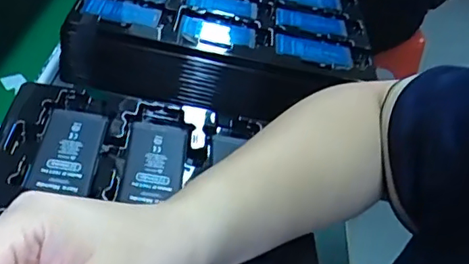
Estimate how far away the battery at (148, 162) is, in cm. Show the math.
Endpoints: (159, 124), (147, 203)
Real size ~ 5.9 cm
Apparent size = sqrt((159 - 147)**2 + (203 - 124)**2) = 80 px
Focal length ~ 540 px
Depth = focal length * real size / apparent size = 540 * 5.9 / 80 = 39.8 cm
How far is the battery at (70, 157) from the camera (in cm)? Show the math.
Endpoints: (75, 110), (53, 192)
Real size ~ 6.2 cm
Apparent size = sqrt((75 - 53)**2 + (192 - 110)**2) = 85 px
Depth = focal length * real size / apparent size = 540 * 6.2 / 85 = 39.4 cm
